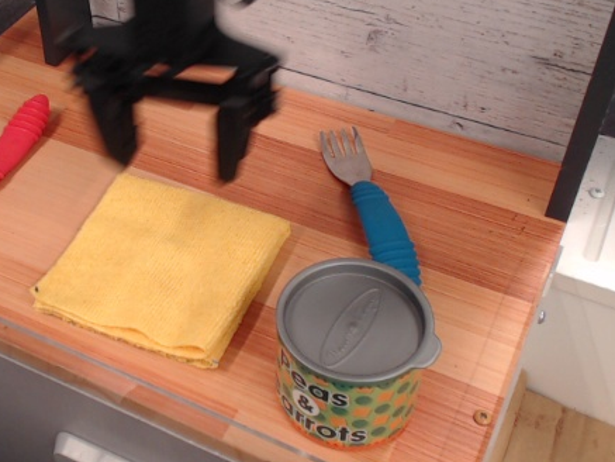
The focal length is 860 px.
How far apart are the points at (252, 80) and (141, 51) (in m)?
0.052
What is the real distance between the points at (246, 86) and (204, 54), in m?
0.024
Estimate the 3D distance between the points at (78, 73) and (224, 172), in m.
0.085
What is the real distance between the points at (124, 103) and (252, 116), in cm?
6.8
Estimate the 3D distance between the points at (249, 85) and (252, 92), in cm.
0.3
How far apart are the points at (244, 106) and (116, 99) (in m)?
0.065
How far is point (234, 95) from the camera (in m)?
0.386
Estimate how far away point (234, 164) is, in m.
0.412
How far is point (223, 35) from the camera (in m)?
0.395
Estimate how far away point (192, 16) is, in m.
0.369
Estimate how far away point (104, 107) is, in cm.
40.8
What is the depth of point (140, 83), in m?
0.405
